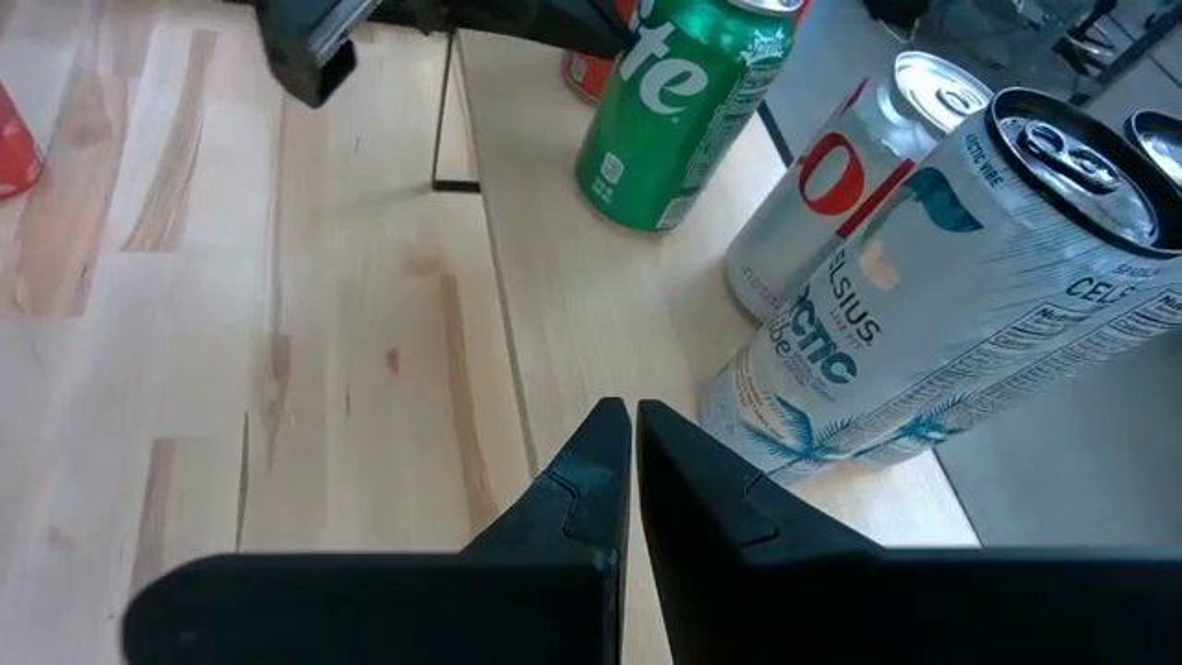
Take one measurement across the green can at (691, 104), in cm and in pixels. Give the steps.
Physical size ≈ 6.1 cm
Edges: (613, 73), (743, 125)
Apparent size = √((743 − 613)² + (125 − 73)²) = 140 px
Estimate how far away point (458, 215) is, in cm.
46.9
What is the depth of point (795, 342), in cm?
19.5
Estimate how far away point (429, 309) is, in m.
0.416
